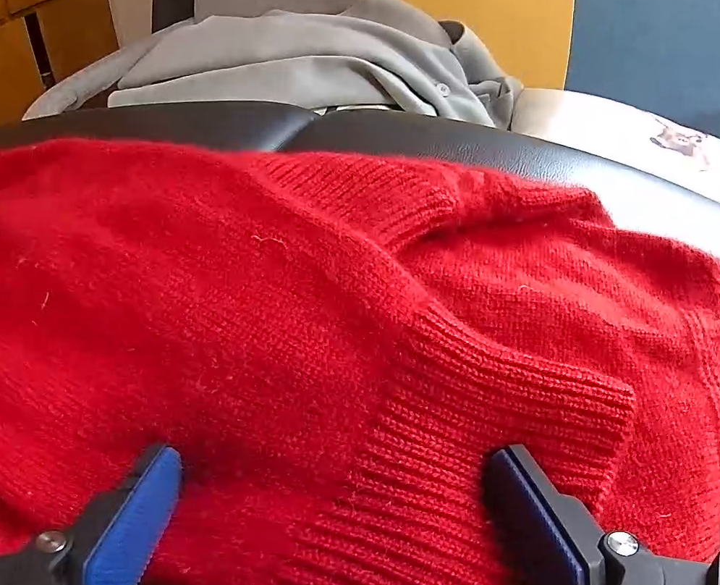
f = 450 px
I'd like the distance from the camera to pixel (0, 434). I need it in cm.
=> 10.6
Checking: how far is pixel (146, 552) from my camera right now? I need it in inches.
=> 3.1
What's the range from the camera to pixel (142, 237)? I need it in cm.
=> 14.2
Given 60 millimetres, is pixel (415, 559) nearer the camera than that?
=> No.
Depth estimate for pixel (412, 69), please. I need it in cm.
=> 55.7
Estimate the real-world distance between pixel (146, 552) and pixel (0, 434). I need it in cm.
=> 7.8
